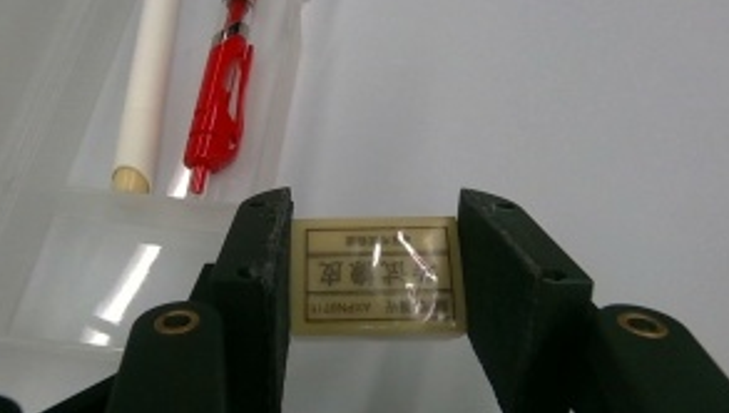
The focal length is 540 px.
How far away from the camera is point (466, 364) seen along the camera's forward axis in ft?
0.49

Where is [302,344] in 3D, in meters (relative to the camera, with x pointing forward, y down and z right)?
(0.150, 0.038, -0.018)

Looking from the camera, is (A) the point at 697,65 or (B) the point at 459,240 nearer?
(B) the point at 459,240

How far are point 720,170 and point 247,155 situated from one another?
0.15 metres

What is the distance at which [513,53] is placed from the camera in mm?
192

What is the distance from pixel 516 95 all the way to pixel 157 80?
12.0 centimetres

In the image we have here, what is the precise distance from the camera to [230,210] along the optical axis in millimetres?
167

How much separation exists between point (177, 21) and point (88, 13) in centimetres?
3.7

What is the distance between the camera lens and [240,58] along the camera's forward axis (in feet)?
0.59

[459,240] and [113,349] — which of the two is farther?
[113,349]

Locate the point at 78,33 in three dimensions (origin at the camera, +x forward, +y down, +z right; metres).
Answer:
(0.196, -0.066, -0.109)

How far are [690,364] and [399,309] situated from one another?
0.04 m

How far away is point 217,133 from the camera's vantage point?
166mm

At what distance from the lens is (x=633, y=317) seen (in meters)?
0.07

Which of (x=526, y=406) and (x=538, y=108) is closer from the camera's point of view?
(x=526, y=406)

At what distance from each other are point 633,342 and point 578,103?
0.13 metres

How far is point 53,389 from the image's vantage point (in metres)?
0.14

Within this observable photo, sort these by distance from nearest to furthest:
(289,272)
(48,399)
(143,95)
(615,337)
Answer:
1. (615,337)
2. (289,272)
3. (48,399)
4. (143,95)

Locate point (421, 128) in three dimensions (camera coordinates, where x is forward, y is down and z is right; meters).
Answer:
(0.179, -0.026, 0.018)

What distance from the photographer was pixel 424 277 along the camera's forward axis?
0.09 m

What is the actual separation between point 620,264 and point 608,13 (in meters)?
0.10

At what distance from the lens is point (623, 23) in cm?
19.8

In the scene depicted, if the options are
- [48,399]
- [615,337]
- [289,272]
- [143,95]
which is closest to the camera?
[615,337]
